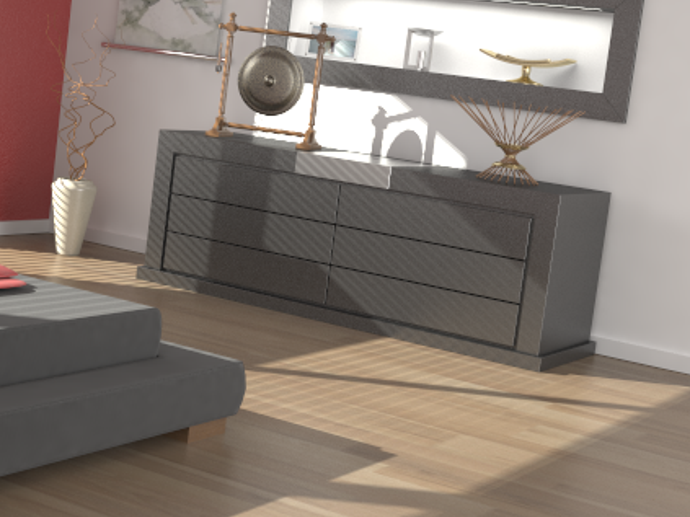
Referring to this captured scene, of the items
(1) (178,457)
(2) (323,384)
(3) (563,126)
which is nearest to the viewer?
(1) (178,457)

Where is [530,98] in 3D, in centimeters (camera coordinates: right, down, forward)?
(70, -61, 550)

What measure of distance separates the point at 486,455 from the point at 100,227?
3257 mm

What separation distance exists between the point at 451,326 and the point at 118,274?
4.83ft

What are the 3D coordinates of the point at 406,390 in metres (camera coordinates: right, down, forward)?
(0.19, 0.40, 4.41)

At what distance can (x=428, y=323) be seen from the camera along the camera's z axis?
5166mm

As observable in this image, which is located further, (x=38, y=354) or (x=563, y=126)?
(x=563, y=126)

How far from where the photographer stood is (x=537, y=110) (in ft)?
16.4

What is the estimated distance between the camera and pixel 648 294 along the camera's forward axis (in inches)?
210

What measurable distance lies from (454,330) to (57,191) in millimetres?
1926

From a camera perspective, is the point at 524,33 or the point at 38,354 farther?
the point at 524,33

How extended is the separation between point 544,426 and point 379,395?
49cm

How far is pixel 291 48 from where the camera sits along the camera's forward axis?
19.9 feet

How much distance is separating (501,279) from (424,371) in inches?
19.6

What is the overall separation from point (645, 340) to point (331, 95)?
162 cm

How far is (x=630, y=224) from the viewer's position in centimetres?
536

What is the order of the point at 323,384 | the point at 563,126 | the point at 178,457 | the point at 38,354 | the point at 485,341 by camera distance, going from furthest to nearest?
the point at 563,126
the point at 485,341
the point at 323,384
the point at 178,457
the point at 38,354

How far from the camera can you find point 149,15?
20.9 ft

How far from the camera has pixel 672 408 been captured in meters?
4.66

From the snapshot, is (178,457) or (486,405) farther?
(486,405)

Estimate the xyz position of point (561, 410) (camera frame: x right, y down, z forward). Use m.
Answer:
(0.65, 0.46, 4.42)

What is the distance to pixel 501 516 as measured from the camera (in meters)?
3.28

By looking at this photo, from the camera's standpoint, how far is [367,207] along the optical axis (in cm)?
526
